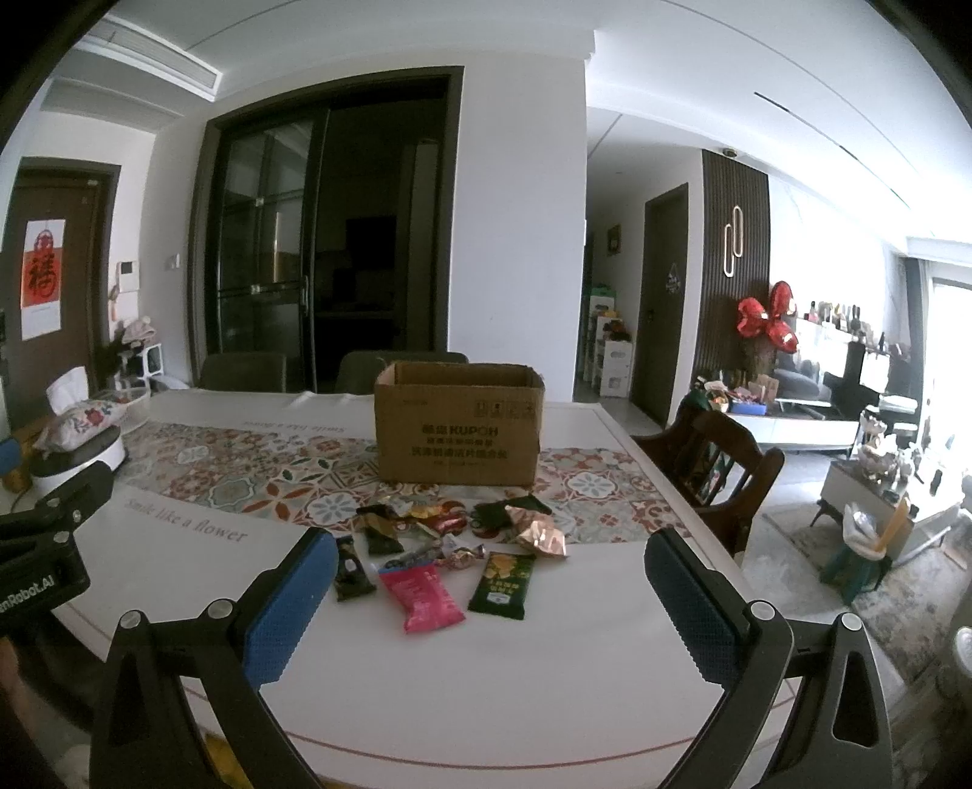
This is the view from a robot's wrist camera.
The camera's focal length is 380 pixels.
Input: How far back from the lens is the green cracker packet @ [501, 593]? (Unit: mm) Roughly is fine.
Output: approx. 323 mm
Input: Measure the straight-line distance from the floral cloth @ [315, 480] to the green cracker packet @ [501, 593]. (Unit: mm) Roughly is fine.
Output: approx. 342 mm
Input: Quick check: width of the brown cardboard box @ [447, 423]? (Unit: mm) Roughly is fine.
Output: approx. 225 mm
